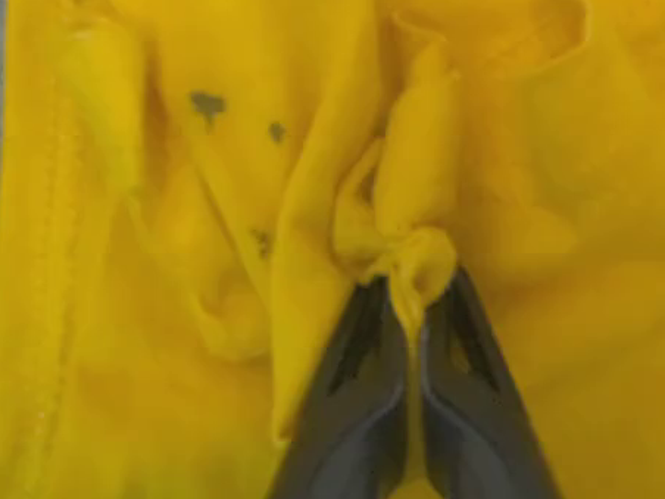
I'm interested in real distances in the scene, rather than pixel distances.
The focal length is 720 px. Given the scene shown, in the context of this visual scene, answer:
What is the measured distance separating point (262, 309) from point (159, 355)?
0.01 meters

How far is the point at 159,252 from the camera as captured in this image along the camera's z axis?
96 millimetres

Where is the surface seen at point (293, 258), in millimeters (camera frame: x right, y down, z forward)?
(-5, 1, 91)

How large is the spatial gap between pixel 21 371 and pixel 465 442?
6.0 centimetres

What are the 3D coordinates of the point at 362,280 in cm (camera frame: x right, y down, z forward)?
(0.4, 0.4, 9.1)

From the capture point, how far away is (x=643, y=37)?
104 millimetres

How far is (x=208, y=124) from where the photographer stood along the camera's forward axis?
0.09 m

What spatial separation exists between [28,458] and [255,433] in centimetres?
2.8

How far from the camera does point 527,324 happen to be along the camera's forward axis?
108 mm

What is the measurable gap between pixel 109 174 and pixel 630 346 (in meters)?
0.08

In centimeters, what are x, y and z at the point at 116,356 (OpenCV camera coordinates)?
(-2.7, 1.4, 10.0)

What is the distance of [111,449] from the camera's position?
100 millimetres

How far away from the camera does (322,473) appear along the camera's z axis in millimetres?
69

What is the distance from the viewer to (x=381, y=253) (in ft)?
0.29

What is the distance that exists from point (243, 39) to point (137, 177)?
21mm

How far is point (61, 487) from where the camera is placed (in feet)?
0.33

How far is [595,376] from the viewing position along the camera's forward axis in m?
0.11
